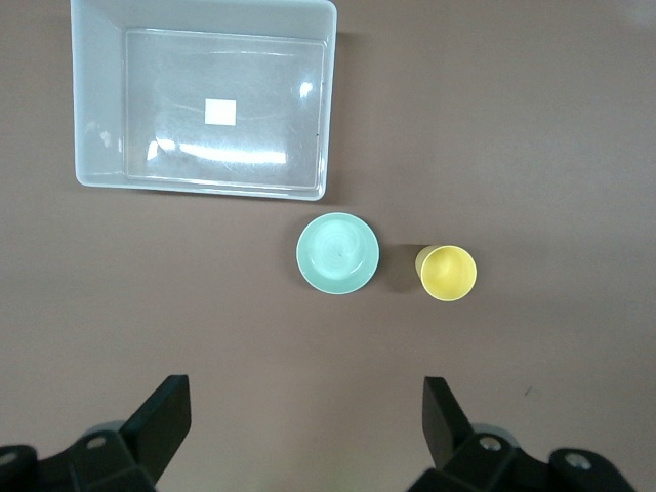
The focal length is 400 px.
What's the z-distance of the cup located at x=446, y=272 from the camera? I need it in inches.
23.1in
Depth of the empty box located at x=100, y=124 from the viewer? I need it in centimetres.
54.1cm
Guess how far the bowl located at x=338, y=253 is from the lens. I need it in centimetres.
62.0cm
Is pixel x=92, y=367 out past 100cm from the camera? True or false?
False
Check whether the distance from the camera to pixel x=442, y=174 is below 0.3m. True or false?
False
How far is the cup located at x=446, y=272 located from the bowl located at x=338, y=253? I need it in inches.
6.5in
